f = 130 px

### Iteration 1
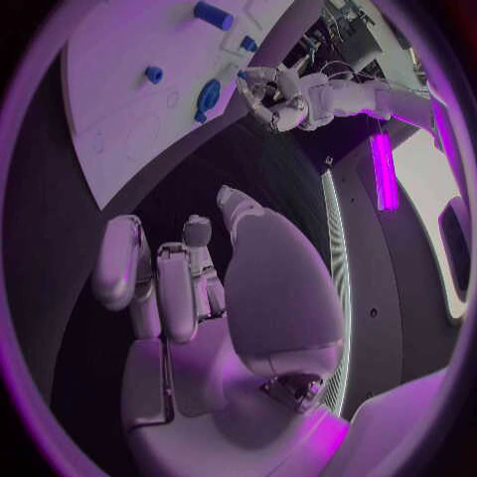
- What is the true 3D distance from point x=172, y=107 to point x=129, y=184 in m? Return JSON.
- {"estimate_m": 0.138}
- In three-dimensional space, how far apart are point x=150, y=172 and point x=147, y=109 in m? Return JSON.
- {"estimate_m": 0.149}

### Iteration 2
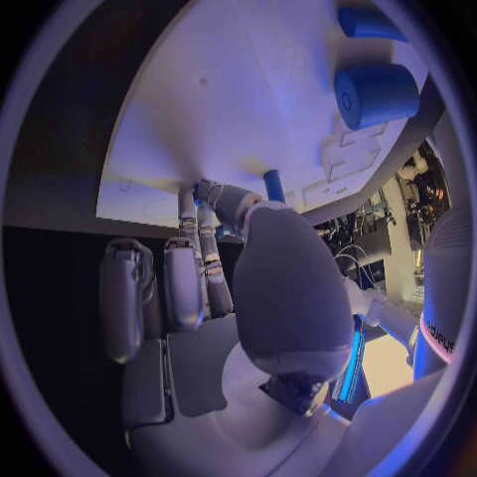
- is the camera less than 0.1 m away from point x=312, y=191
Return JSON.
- {"estimate": false}
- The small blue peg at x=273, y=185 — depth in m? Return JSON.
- {"estimate_m": 0.120}
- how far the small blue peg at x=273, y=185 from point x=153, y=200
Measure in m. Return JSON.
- {"estimate_m": 0.136}
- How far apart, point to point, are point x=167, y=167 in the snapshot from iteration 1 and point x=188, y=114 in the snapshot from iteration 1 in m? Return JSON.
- {"estimate_m": 0.129}
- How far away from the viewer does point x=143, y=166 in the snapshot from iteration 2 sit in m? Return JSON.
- {"estimate_m": 0.087}
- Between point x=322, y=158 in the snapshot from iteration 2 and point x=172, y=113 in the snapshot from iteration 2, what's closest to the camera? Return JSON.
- {"estimate": "point x=172, y=113 in the snapshot from iteration 2"}
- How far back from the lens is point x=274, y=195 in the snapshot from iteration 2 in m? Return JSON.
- {"estimate_m": 0.118}
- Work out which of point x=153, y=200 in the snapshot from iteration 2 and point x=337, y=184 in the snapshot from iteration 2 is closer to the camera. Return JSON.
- {"estimate": "point x=153, y=200 in the snapshot from iteration 2"}
